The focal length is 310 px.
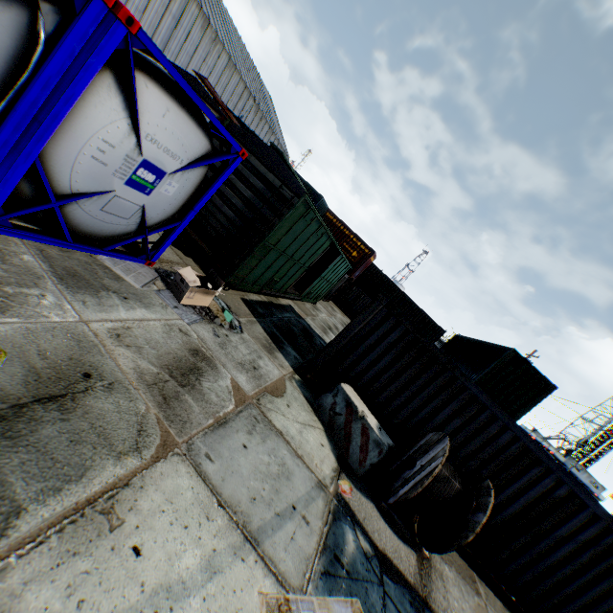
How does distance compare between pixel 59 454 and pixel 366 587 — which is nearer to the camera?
pixel 59 454

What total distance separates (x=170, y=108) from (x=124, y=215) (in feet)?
5.94

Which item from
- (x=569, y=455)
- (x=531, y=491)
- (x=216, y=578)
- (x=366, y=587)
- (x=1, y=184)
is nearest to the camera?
(x=216, y=578)

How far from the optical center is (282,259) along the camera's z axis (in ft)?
33.7

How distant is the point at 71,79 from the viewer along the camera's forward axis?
327 centimetres

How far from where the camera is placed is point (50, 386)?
2.87m

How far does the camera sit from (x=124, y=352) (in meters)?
3.93

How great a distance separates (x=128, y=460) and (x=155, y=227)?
14.3 feet

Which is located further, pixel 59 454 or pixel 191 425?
pixel 191 425

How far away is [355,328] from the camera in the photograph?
7.68 metres

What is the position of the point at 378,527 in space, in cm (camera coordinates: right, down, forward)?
(125, 383, 531)

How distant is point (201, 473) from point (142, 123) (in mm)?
4557

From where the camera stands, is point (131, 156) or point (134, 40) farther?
point (131, 156)

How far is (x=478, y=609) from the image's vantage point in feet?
18.8

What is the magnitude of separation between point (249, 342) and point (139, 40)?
17.9 ft

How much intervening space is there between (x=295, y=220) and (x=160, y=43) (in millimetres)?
31680

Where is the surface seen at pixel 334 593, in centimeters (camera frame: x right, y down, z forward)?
(32, 329, 352)

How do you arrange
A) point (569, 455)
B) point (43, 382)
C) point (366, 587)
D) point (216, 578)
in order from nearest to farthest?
point (216, 578)
point (43, 382)
point (366, 587)
point (569, 455)

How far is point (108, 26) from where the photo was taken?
318 cm

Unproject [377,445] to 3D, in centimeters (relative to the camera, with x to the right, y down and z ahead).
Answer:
(143, 280, 616)

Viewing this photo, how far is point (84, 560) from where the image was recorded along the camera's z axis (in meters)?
2.12

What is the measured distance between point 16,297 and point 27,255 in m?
0.94

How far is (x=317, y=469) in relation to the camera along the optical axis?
5242 millimetres
